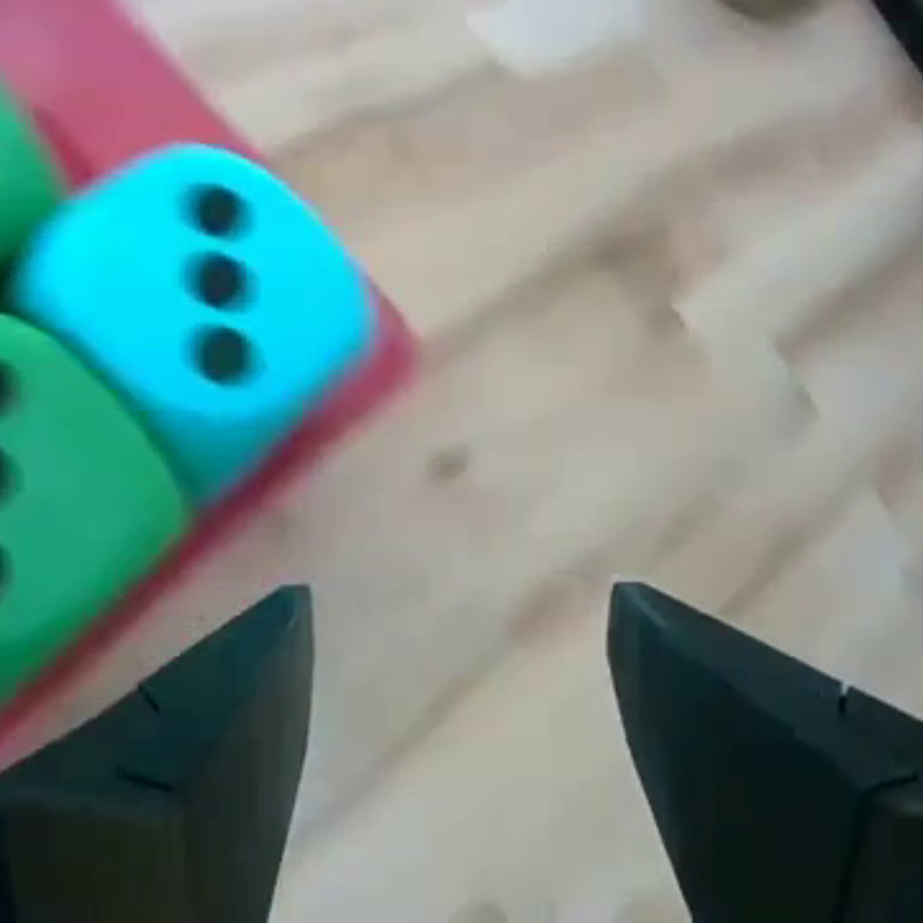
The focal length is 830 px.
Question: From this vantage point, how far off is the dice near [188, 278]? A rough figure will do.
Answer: It's 0.22 m away.

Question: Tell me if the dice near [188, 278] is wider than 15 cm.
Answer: No

